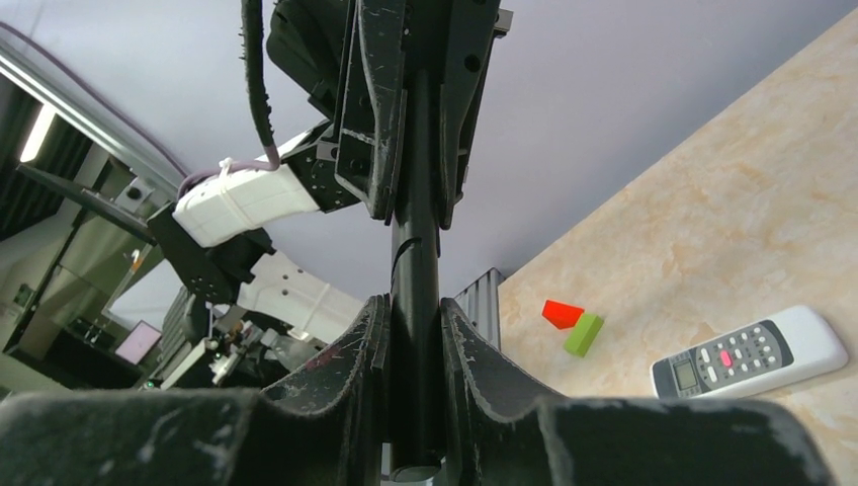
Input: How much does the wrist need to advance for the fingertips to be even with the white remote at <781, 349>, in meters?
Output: approx. 0.067m
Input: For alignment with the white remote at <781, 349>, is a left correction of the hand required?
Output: no
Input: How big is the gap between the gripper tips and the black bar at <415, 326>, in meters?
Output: approx. 0.025m
